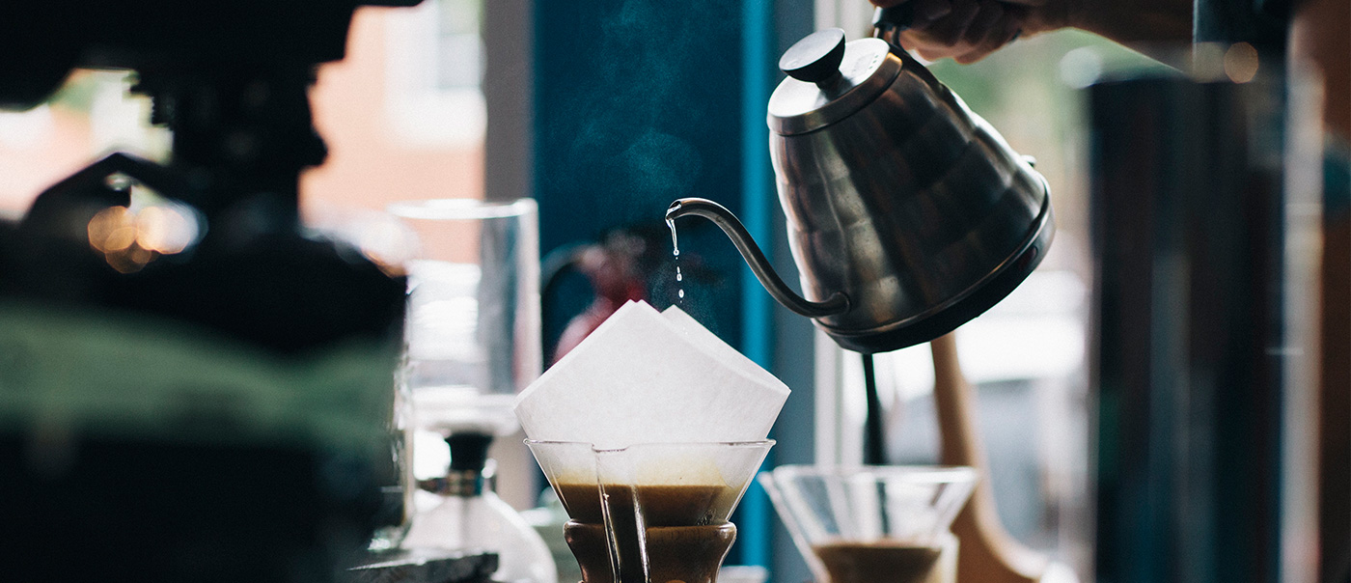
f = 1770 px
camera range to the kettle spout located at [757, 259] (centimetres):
95.7
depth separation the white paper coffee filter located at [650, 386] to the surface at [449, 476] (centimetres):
18.6
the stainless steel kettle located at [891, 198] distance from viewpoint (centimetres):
97.8
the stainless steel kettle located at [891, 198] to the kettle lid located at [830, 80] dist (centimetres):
7.5
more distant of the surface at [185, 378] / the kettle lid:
kettle lid
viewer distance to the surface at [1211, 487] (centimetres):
67.3
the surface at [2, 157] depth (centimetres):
73.6
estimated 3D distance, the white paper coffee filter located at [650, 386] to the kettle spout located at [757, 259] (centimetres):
10.3
